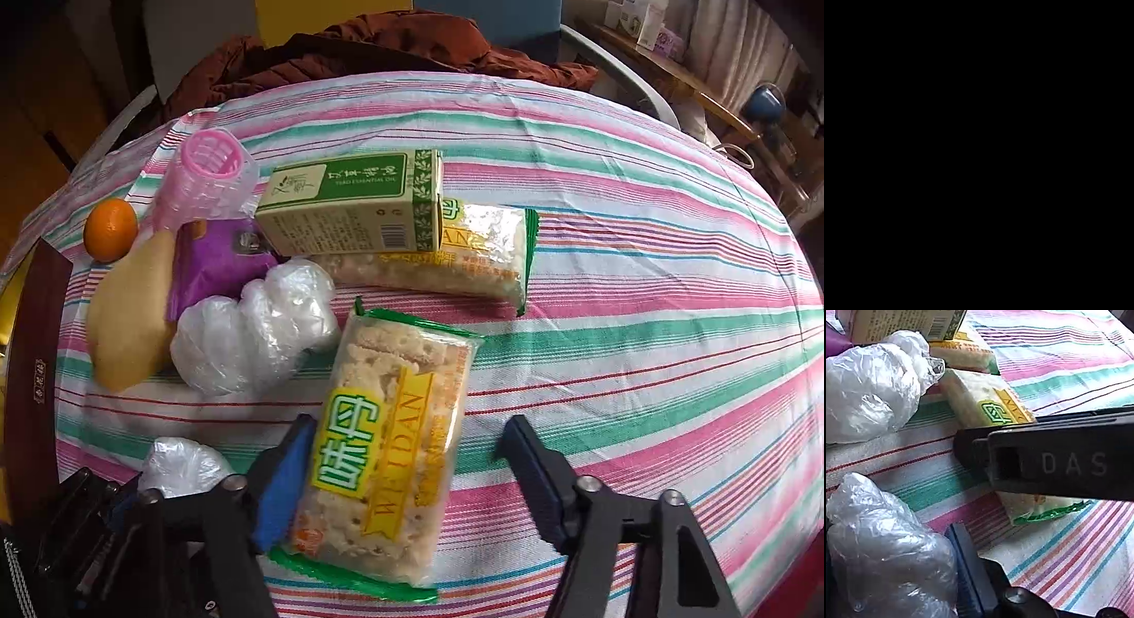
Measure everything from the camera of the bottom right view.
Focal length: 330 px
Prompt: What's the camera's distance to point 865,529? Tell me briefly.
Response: The distance between the lens and point 865,529 is 9.1 cm.

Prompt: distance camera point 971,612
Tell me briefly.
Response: Seen from the camera, point 971,612 lies at a depth of 8.4 cm.

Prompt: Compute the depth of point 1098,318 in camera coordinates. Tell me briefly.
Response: The z-distance from the camera to point 1098,318 is 57.7 cm.

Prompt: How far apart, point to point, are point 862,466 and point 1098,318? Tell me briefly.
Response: The Euclidean distance from point 862,466 to point 1098,318 measures 59.6 cm.

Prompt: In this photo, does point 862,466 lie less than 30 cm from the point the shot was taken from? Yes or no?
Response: Yes.

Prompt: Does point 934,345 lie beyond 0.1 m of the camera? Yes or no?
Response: Yes.

